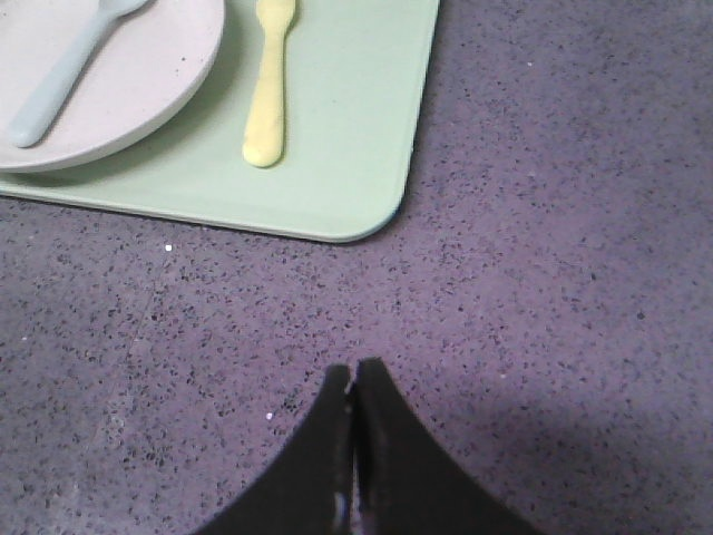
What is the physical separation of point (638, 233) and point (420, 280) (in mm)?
113

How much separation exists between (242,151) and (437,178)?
11.1 centimetres

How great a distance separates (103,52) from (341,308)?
23.0 cm

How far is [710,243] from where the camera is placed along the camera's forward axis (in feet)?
0.897

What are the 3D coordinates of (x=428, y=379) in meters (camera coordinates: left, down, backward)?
(-0.034, 0.057, -0.249)

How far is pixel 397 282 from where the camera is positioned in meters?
0.272

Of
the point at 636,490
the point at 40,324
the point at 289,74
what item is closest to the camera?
the point at 636,490

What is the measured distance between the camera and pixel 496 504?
2.61 inches

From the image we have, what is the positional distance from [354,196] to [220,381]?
0.116 meters

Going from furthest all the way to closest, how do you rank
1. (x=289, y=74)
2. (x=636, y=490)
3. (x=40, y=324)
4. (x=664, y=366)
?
(x=289, y=74) > (x=40, y=324) > (x=664, y=366) > (x=636, y=490)

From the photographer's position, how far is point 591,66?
1.087 ft

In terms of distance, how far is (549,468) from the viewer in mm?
230

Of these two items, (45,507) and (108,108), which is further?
(108,108)

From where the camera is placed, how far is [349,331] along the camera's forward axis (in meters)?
0.262

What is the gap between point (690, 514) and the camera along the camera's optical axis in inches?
8.63

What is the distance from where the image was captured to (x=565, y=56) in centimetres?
33.6

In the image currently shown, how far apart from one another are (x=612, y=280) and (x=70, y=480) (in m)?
0.262

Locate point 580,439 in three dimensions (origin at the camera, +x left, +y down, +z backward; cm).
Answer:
(-9.7, 7.8, -23.4)

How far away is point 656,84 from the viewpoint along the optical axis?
0.322 metres

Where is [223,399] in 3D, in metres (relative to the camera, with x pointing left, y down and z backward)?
(0.059, 0.066, -0.250)

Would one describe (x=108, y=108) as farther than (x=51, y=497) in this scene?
Yes

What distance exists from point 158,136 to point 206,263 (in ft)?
0.298

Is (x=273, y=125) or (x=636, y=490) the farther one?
(x=273, y=125)
